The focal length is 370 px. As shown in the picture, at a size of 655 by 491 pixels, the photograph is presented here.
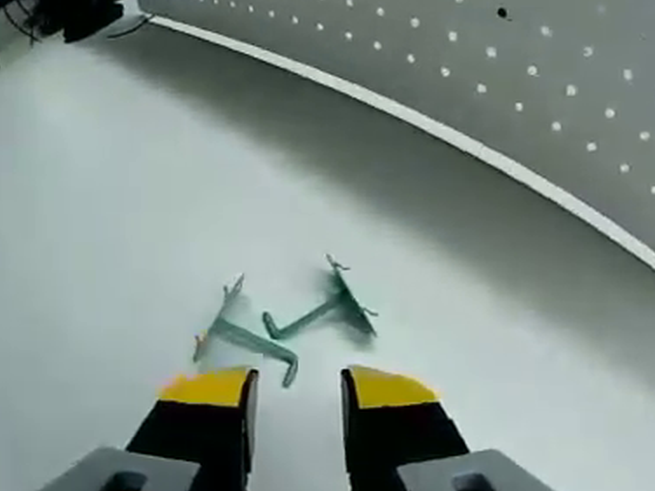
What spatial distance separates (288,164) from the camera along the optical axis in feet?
0.74

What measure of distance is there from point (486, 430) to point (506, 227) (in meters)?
0.12

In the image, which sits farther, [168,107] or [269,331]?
[168,107]

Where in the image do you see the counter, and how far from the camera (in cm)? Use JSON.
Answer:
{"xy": [61, 274], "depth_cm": 17.3}

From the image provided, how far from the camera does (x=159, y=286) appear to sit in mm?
175

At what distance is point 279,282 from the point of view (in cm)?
17.9

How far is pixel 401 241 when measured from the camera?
7.67 inches

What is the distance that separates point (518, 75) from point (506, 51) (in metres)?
0.02

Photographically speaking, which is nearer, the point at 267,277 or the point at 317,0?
the point at 267,277

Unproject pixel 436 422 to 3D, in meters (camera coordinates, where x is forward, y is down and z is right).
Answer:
(0.079, 0.043, 0.027)

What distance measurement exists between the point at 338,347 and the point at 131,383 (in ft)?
0.32

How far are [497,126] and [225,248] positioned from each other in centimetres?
18.0

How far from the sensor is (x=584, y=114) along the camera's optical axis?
161 mm

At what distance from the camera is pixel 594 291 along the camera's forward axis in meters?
0.18

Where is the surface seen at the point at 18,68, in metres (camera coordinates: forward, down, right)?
(0.337, -0.236, -0.436)

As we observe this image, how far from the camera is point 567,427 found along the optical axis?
135 millimetres

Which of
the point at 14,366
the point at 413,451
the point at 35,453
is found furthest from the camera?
the point at 14,366

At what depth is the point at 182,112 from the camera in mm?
257
